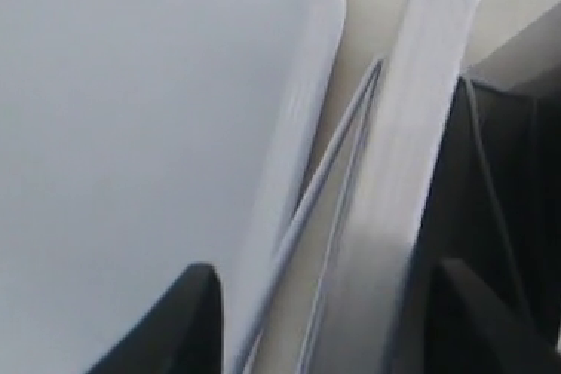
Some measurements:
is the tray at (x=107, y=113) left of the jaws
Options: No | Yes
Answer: Yes
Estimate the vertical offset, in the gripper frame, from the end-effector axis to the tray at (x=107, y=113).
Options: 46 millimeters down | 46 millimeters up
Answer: 46 millimeters down
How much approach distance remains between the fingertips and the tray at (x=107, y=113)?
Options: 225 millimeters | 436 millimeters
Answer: 225 millimeters
